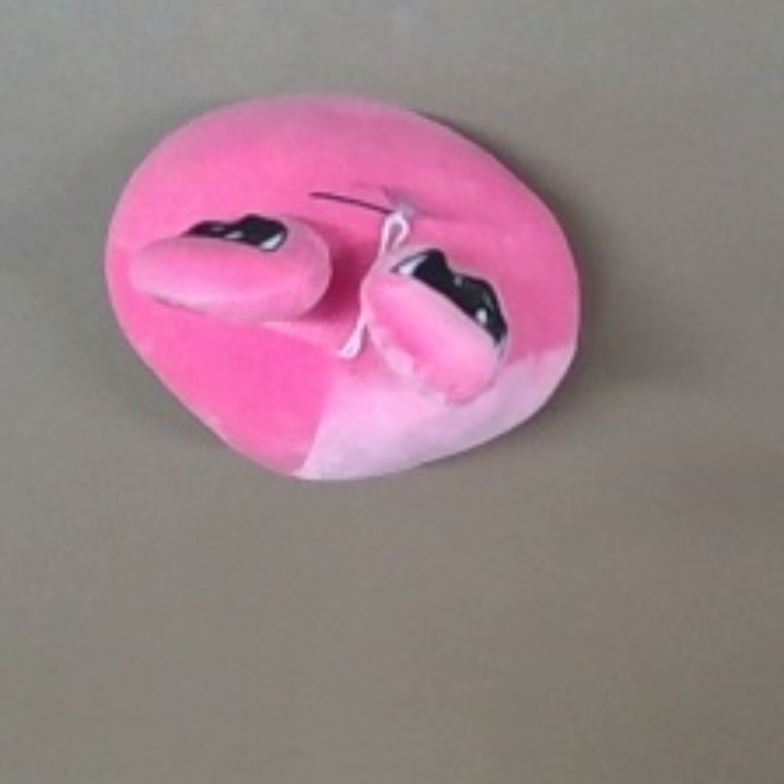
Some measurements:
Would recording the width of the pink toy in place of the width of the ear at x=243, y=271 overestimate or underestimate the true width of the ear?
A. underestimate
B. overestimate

B

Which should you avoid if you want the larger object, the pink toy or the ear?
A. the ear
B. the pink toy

A

